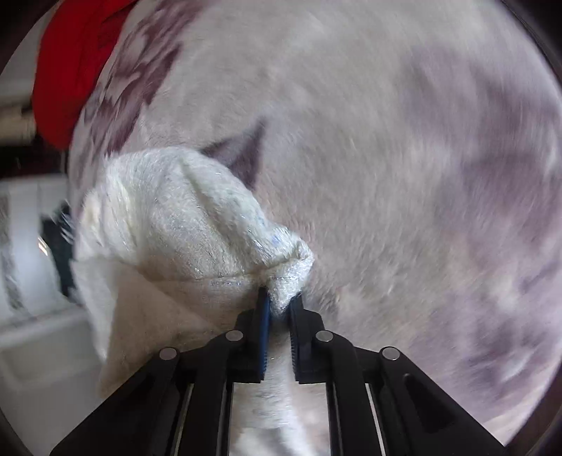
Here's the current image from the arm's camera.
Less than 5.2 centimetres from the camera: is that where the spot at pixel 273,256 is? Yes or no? no
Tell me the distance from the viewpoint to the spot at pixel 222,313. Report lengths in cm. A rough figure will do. 9 centimetres
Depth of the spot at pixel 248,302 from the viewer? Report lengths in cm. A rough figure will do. 9 centimetres
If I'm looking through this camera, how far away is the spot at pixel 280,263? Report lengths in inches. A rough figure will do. 3 inches
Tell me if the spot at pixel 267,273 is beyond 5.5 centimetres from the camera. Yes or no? yes
